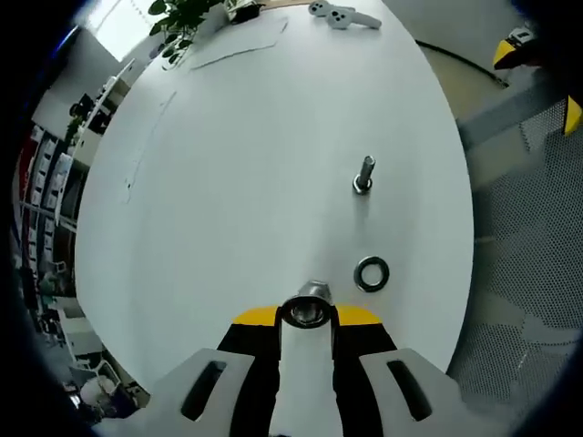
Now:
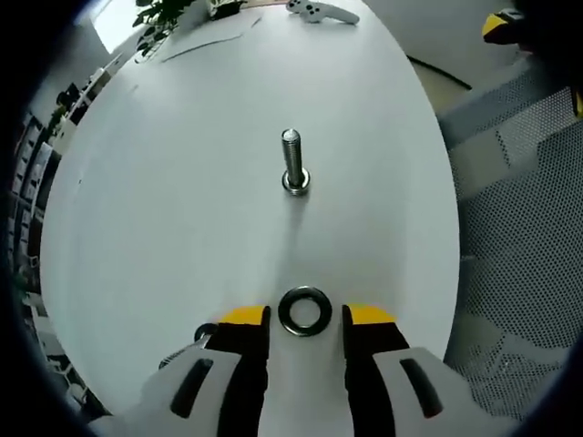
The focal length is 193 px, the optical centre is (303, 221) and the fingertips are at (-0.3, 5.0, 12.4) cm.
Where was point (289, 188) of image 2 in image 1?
[357, 189]
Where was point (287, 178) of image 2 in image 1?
[356, 181]
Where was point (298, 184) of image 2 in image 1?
[363, 185]
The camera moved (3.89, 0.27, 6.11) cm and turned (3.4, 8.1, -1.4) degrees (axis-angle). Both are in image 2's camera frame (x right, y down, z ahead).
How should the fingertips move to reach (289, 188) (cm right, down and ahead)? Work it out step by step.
Match in image 1: (357, 189)
Lens distortion: too large to triangulate
Depth ~ 13.6 cm
Right of the camera = (x - centre x) * depth / focal length = (289 - 303) * 13.6 / 193 = -1.0 cm
Down from the camera = (y - centre y) * depth / focal length = (188 - 221) * 13.6 / 193 = -2.3 cm
Offset = (right, down, depth) - fingertips = (-1.0, -2.3, 13.6) - (-0.3, 5.0, 12.4) = (-0.7, -7.3, 1.2) cm
Between the fingers? no
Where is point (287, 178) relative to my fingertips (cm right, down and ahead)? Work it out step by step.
Match in image 1: (356, 181)
Lens distortion: small
Without the rotation = (356, 181) rotated by (-3.4, -8.1, 1.4) degrees = (328, 195)
Parallax in x = 328 - 287 = 41 px
Pixels from centre = 328 - 303 = 25 px
Depth = (focal length * move right - pixels from centre * move ahead) / parallax = (193 * 3.89 - 25 * 6.11) / 41 = (750.77 - 152.75) / 41 = 598.02 / 41 = 14.6 cm
Right of the camera = (x - centre x) * depth / focal length = (287 - 303) * 14.6 / 193 = -1.2 cm
Down from the camera = (y - centre y) * depth / focal length = (178 - 221) * 14.6 / 193 = -3.3 cm
Offset = (right, down, depth) - fingertips = (-1.2, -3.3, 14.6) - (-0.3, 5.0, 12.4) = (-0.9, -8.3, 2.2) cm
Between the fingers? no
